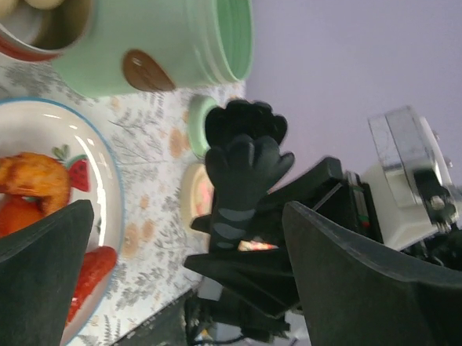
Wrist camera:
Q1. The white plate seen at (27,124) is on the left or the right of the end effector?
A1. Left

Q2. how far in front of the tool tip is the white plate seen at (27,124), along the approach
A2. Approximately 10.8 centimeters

